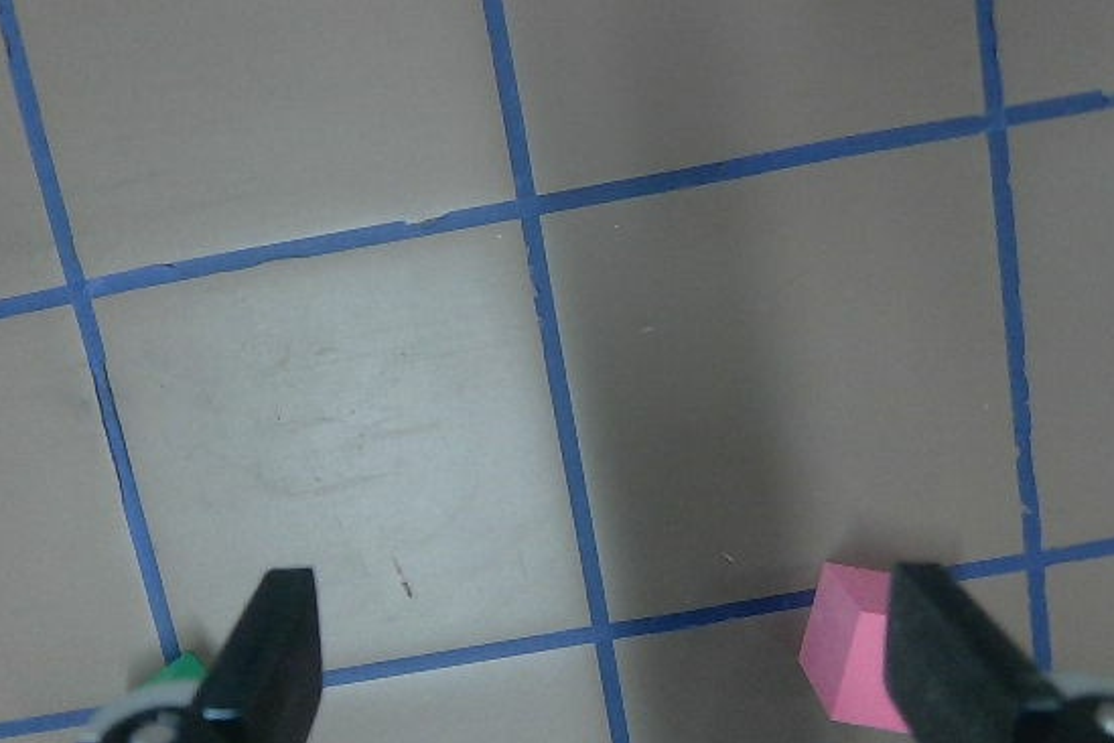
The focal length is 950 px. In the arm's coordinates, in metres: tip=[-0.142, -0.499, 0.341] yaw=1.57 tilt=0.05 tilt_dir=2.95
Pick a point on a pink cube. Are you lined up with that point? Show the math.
Pink cube: pixel (845, 644)
Going straight down, the gripper lands at: (565, 326)
Error right in the picture ≈ 0.133 m
Error up in the picture ≈ -0.152 m
Picture right, in the arm's axes = (cos(yaw), sin(yaw)) = (cos(1.57), sin(1.57)) = (0.001, 1.000)
Picture up, in the arm's axes = (-sin(yaw), cos(yaw)) = (-1.000, 0.001)
Move = error right × picture right + error up × picture up = 0.133 × (0.001, 1.000) + (-0.152) × (-1.000, 0.001) = (0.152, 0.133) m
Target = tip + move = (-0.142, -0.499) + (0.152, 0.133) = (0.010, -0.366) m
Length of the move = √(0.152² + 0.133²) = 0.202 m
Lined up (within 0.02 m)? 0.202 ≥ 0.02, so no
